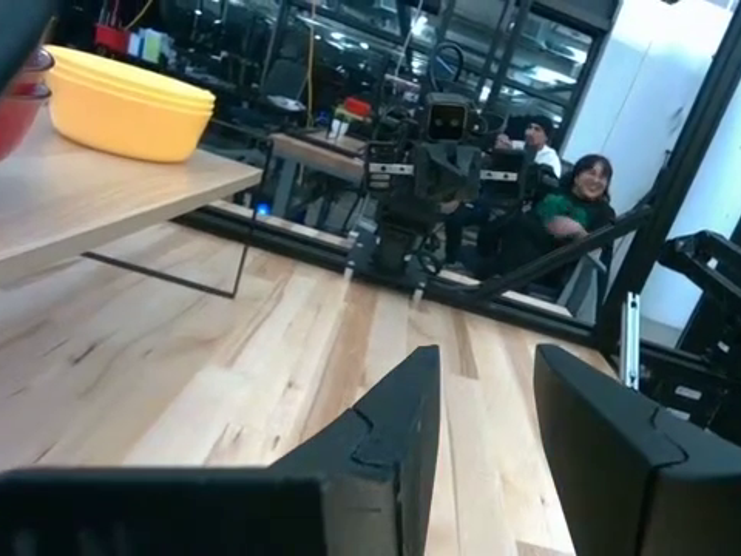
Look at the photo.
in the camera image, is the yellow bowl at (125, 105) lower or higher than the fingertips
Higher
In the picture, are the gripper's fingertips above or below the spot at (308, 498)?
Above
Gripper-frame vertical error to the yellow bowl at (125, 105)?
Up by 54 millimeters
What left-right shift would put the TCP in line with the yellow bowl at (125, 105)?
Left by 243 millimeters
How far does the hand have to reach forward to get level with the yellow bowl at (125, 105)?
Approx. 283 millimeters
